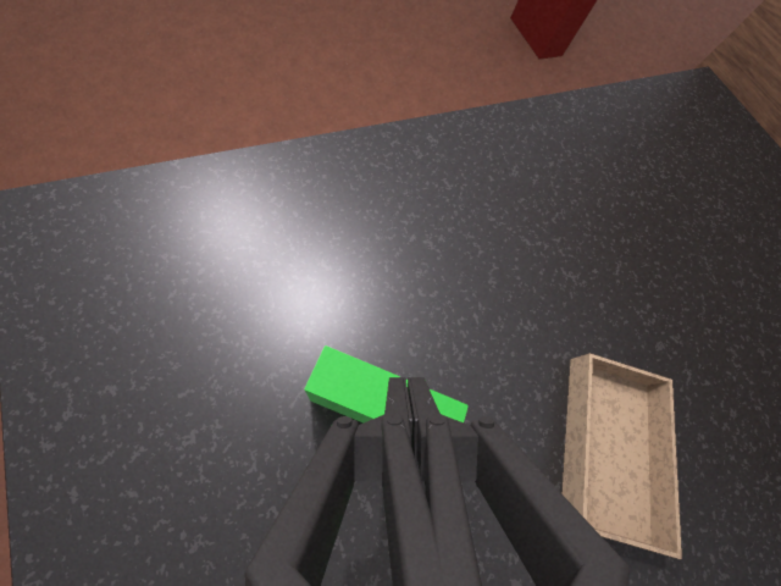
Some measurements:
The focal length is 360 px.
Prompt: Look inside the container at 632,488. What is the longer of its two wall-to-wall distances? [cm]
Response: 11.4 cm.

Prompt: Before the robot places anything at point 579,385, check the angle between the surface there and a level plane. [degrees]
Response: 90°.

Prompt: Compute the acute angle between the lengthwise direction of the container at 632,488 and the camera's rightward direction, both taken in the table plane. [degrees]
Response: 75°.

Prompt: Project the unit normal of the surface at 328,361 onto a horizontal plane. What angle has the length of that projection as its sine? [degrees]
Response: 0°.

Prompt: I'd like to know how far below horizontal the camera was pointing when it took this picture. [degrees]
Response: 67°.

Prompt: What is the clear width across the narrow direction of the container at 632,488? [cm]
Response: 6.4 cm.

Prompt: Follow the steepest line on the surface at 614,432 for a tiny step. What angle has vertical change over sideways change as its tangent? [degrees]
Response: 0°.

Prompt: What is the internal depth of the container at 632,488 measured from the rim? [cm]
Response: 2.1 cm.

